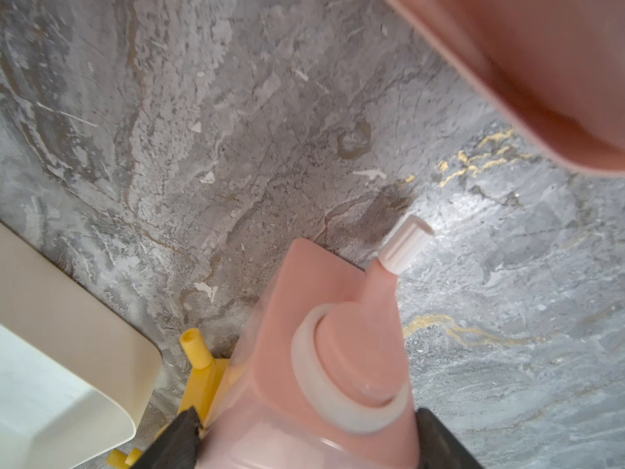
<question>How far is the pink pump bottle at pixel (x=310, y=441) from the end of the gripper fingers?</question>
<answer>2 centimeters</answer>
